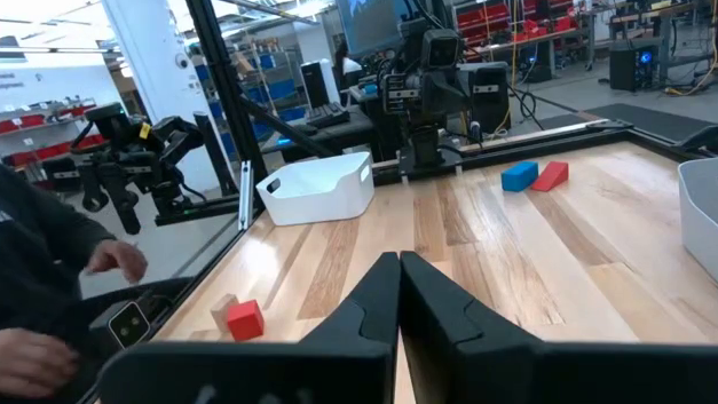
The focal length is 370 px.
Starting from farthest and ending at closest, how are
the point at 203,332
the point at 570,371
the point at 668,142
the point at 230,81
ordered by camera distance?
the point at 230,81, the point at 668,142, the point at 203,332, the point at 570,371

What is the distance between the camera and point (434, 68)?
0.55 metres

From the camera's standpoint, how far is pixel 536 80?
5510 mm

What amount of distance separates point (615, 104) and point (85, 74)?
5.71m

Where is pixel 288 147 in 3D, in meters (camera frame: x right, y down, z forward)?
(-0.216, -0.168, 1.141)

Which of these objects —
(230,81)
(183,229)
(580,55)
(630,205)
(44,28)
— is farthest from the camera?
(580,55)

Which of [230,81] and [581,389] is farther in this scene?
[230,81]

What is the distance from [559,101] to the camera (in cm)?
461.2

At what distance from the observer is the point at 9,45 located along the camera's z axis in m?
3.58

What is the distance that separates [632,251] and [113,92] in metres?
5.16

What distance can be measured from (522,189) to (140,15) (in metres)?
2.63

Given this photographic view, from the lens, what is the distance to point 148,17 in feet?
7.66

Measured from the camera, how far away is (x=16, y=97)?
359.0cm

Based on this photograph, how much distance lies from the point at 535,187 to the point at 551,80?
575.5cm

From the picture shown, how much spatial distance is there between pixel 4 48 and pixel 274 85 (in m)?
2.48

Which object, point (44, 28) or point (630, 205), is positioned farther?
point (44, 28)

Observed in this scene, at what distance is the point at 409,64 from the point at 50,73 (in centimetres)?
468.2

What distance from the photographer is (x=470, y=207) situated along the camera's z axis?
577mm

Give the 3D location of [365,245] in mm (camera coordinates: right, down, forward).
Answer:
(10, 63, 540)

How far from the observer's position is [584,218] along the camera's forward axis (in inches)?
18.45

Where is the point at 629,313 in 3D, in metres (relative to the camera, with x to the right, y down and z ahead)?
(0.229, 0.094, 0.309)

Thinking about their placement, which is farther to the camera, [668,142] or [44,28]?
[44,28]

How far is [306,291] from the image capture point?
465mm
